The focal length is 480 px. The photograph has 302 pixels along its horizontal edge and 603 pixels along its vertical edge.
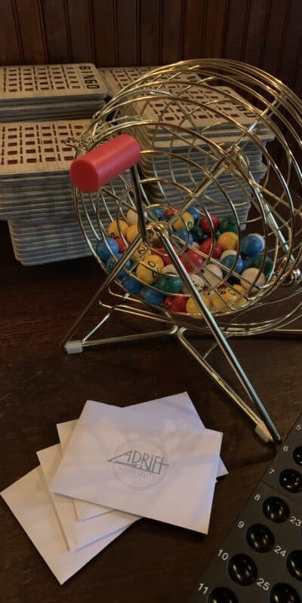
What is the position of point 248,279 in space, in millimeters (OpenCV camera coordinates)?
(117, -27, 572)

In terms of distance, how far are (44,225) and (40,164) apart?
3.3 inches

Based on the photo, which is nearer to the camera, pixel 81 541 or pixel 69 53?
pixel 81 541

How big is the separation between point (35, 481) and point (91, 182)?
0.99ft

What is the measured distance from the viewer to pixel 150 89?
2.02 feet

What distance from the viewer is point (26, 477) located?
47 cm

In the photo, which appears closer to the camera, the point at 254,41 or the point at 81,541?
the point at 81,541

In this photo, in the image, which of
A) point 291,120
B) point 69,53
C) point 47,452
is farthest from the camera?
point 291,120

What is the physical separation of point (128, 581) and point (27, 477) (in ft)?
0.45

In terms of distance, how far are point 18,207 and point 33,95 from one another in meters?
0.21

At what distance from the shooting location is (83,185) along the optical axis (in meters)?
0.35

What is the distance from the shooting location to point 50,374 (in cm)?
58

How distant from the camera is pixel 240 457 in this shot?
0.50 metres

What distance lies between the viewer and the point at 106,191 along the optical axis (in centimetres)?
64

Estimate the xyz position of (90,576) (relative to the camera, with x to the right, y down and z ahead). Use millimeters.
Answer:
(-52, 238, 410)

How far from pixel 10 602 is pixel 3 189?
1.52 ft

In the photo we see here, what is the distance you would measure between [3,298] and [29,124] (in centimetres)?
28

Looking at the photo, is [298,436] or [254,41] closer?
[298,436]

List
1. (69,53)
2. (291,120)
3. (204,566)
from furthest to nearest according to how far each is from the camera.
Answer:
(291,120) > (69,53) > (204,566)

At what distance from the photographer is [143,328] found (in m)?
0.65

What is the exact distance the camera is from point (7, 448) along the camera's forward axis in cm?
50

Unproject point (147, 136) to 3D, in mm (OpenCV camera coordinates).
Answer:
(-5, -235, 678)

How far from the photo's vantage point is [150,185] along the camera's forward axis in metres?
0.72
